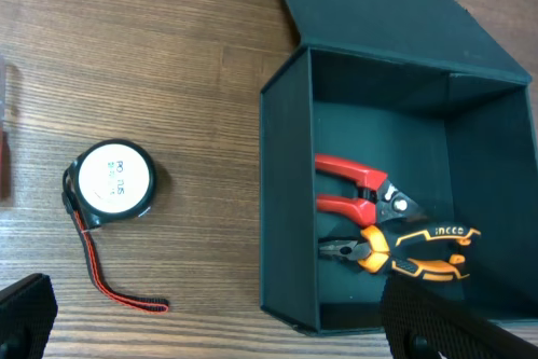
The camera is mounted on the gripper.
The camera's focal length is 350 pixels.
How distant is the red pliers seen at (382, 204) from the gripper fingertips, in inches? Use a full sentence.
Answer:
The Euclidean distance from the gripper fingertips to the red pliers seen at (382, 204) is 9.6 in.
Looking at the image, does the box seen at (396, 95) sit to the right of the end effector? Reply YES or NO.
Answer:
YES
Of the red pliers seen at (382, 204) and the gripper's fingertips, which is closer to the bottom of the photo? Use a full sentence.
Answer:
The gripper's fingertips are closer to the bottom edge than the red pliers seen at (382, 204).
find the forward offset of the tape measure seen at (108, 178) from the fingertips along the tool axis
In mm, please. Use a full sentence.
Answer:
Counting only the direction the gripper points, the tape measure seen at (108, 178) is ahead of the jaw tips by 127 mm.
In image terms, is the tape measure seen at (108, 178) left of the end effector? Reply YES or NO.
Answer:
YES
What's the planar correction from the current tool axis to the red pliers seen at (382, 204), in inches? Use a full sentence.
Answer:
To center the red pliers seen at (382, 204) on the tool axis, the gripper moves 5.4 in right and 3.4 in down.
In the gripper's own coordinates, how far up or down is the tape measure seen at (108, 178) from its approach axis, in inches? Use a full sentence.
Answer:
The TCP, moving up or down in the gripper's frame to center on the tape measure seen at (108, 178), needs to go 1.3 in down.
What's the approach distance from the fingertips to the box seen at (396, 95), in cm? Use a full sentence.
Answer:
The approach-axis offset between the TCP and the box seen at (396, 95) is 22.4 cm.
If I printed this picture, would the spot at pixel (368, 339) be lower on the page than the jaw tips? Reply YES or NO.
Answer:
YES.
